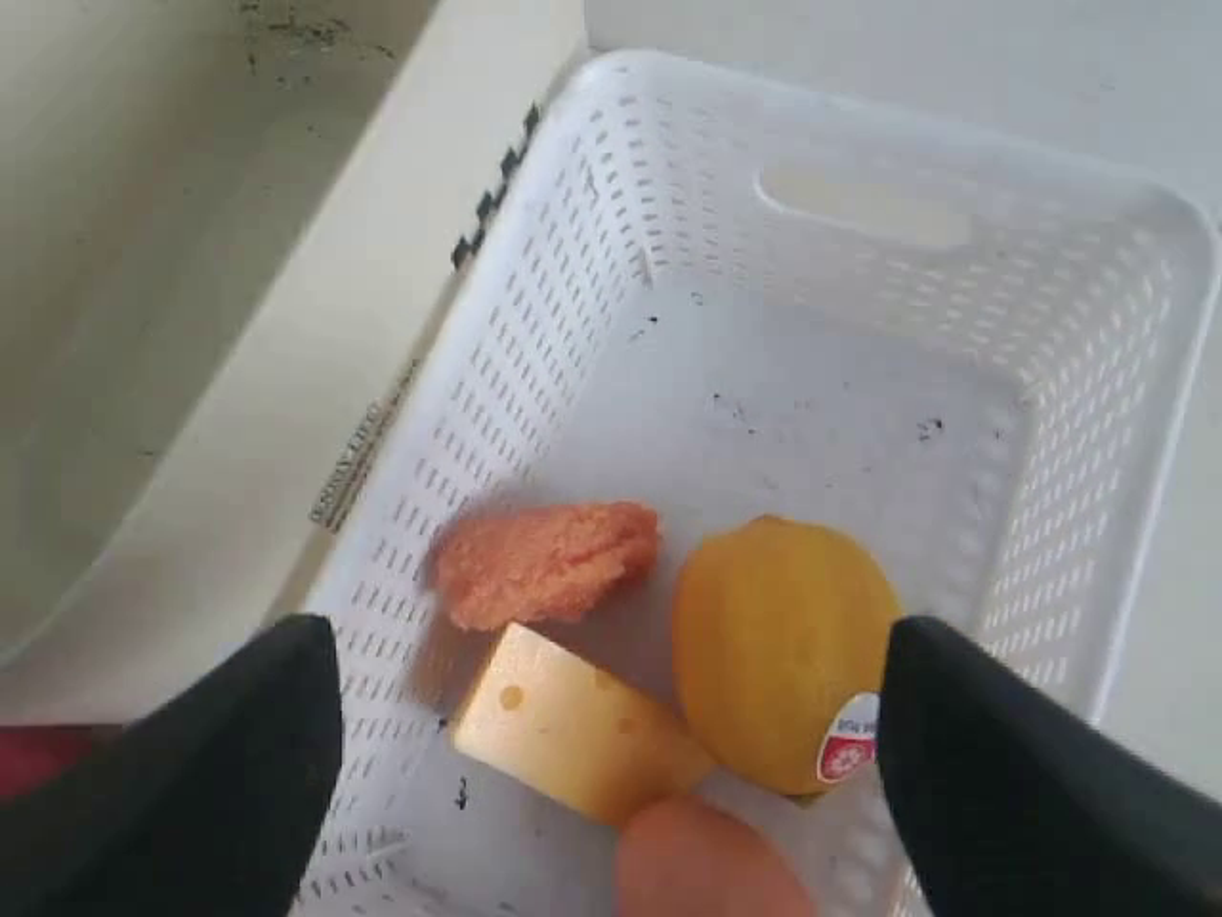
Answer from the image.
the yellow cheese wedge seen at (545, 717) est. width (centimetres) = 3.1
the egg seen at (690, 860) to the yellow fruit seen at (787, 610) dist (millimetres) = 63
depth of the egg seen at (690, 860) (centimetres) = 21.8
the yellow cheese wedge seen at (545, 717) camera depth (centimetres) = 22.7
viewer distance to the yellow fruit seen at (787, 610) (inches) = 8.3
